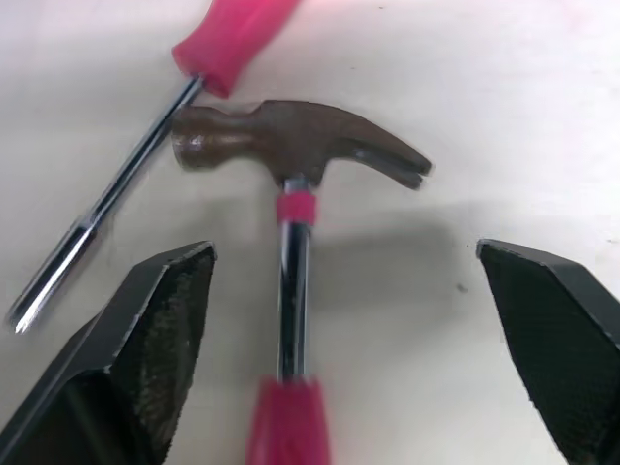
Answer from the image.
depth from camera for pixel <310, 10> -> 131 millimetres
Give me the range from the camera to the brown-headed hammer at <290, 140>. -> 112 millimetres
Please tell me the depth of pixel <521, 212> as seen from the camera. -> 112 millimetres
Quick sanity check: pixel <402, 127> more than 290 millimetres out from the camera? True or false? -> false
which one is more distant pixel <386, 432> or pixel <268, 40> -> pixel <268, 40>
